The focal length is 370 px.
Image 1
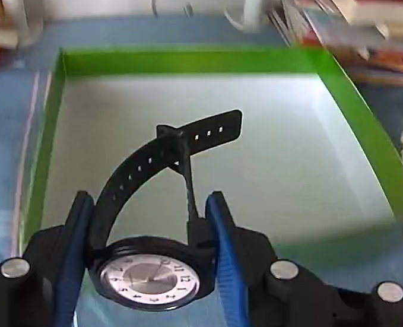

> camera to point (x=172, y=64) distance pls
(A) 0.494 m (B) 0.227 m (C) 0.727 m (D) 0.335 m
D
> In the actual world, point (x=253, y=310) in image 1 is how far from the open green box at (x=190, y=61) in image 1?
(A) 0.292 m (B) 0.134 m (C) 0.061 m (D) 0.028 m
A
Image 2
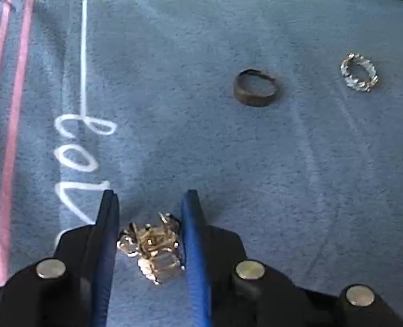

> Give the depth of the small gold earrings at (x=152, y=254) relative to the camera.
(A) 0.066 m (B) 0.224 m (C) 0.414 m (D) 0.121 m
D
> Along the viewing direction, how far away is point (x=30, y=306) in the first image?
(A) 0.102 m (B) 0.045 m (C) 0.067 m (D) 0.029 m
C
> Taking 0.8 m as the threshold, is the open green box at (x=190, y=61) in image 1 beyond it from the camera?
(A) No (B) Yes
A
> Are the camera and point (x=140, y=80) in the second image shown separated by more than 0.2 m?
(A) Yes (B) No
B
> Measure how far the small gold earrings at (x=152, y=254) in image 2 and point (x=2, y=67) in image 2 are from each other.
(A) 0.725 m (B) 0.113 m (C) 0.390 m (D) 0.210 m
B
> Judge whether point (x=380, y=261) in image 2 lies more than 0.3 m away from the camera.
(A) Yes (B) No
B
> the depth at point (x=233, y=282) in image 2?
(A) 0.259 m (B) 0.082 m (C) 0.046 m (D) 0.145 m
B
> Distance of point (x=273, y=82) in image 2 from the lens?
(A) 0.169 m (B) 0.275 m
A
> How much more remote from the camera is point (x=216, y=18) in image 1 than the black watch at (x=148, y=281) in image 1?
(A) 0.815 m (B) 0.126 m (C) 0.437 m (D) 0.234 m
C
